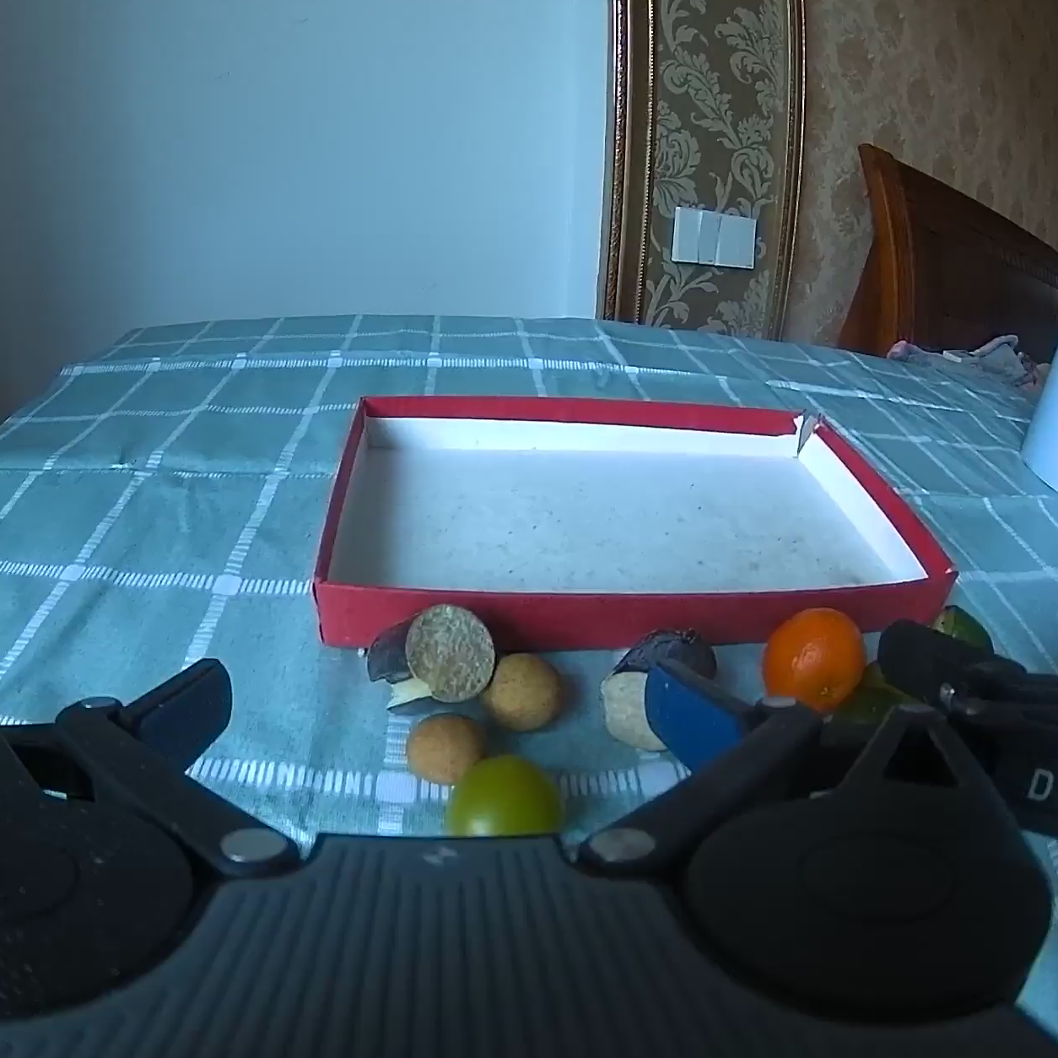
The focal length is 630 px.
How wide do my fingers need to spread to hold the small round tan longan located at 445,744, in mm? 25 mm
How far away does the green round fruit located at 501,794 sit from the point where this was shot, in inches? 6.4 in
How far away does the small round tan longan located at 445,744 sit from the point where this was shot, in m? 0.187 m
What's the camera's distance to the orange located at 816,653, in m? 0.198 m
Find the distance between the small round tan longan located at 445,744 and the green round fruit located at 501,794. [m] 0.030 m
